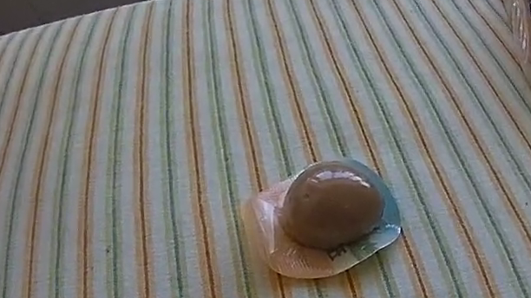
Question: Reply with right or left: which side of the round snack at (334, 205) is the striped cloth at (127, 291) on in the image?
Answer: Left.

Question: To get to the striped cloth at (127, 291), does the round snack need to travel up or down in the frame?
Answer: Down.

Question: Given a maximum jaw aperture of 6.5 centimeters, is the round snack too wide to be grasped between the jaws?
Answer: No.

